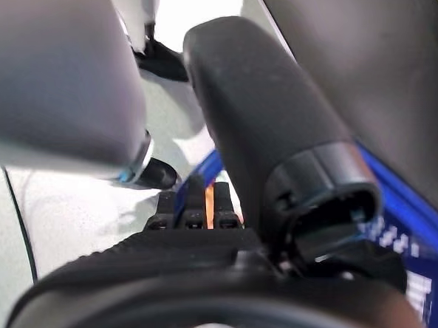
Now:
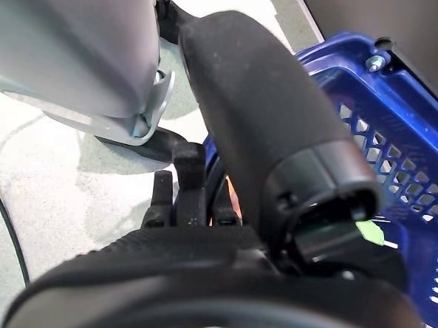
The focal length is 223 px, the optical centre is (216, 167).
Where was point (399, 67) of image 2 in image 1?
hidden
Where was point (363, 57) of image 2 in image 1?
hidden
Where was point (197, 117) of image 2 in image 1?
[182, 144]
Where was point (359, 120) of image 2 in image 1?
hidden
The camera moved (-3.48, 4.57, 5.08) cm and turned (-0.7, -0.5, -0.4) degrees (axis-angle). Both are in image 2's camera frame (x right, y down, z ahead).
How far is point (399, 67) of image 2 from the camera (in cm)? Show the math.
Match in image 1: hidden, so can't triangulate
Estimated depth ≈ 20.1 cm
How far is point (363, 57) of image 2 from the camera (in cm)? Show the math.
Match in image 1: hidden, so can't triangulate
Estimated depth ≈ 20.2 cm
